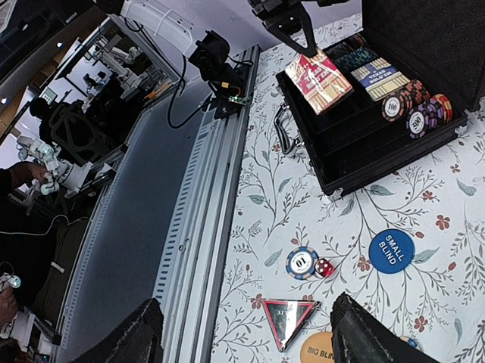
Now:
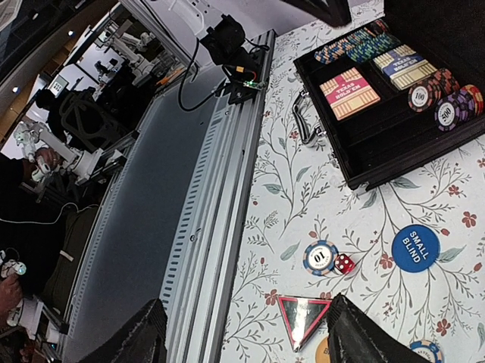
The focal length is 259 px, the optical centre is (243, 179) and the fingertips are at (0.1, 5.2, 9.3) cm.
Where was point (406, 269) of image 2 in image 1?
[383, 271]
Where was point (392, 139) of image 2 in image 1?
[366, 148]
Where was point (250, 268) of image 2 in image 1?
[236, 275]
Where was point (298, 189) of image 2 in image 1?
[281, 199]
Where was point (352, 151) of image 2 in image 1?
[327, 160]
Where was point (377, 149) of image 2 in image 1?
[352, 157]
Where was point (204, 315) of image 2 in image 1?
[193, 321]
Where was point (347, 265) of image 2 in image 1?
[326, 268]
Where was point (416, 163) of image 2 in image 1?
[389, 169]
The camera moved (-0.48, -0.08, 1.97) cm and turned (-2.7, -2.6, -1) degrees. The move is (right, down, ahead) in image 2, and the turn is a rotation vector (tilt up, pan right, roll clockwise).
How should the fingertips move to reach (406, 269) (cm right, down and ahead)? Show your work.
In image 1: (383, 271)
Lens distortion: too large to triangulate
Estimated depth ≈ 20.1 cm
Right of the camera ≈ 15.4 cm
Down from the camera ≈ 8.5 cm
Offset = (right, down, depth) − fingertips = (15.4, 8.5, 20.1) − (0.1, 5.2, 9.3) = (15.3, 3.3, 10.8) cm
Between the fingers? no
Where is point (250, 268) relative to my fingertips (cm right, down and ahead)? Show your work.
In image 1: (236, 275)
Lens distortion: small
Corrected for the turn = (236, 275) rotated by (2.7, 2.6, 1) degrees = (246, 261)
Shift in y = 261 − 268 = -7 px, too small to triangulate
Estimated depth ≈ 30.9 cm
Right of the camera ≈ 0.9 cm
Down from the camera ≈ 11.1 cm
Offset = (right, down, depth) − fingertips = (0.9, 11.1, 30.9) − (0.1, 5.2, 9.3) = (0.8, 5.9, 21.6) cm
Between the fingers? no
